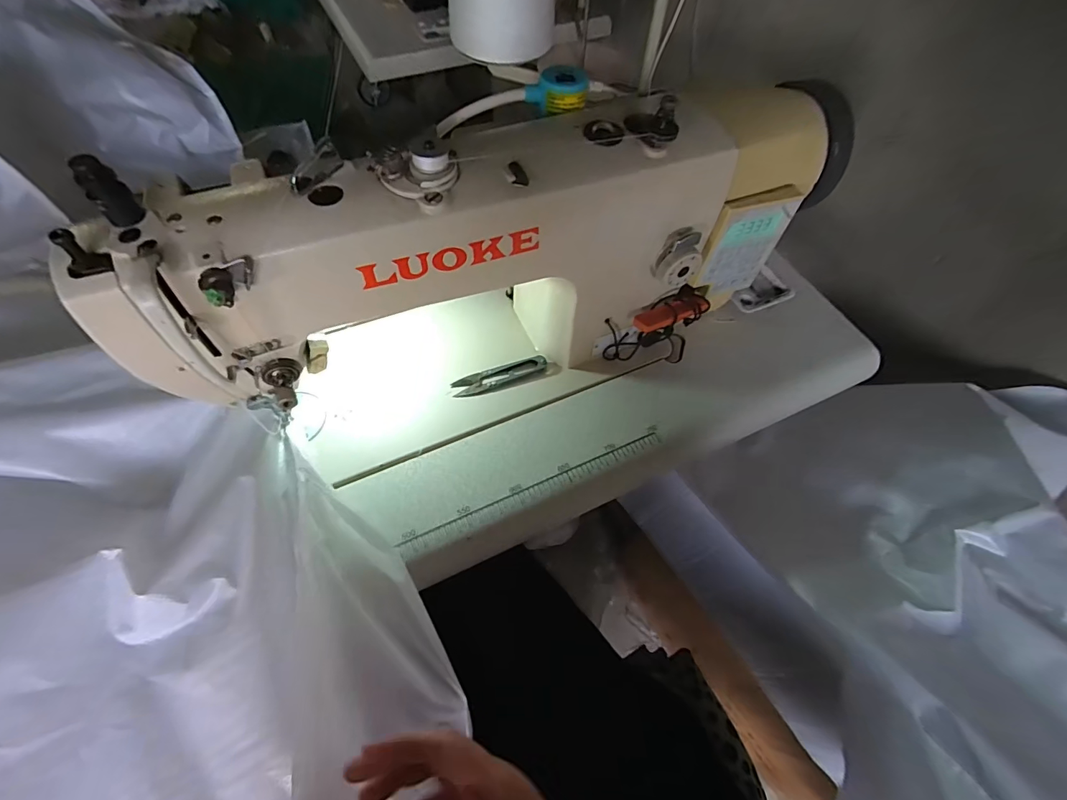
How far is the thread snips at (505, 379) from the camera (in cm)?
47.7
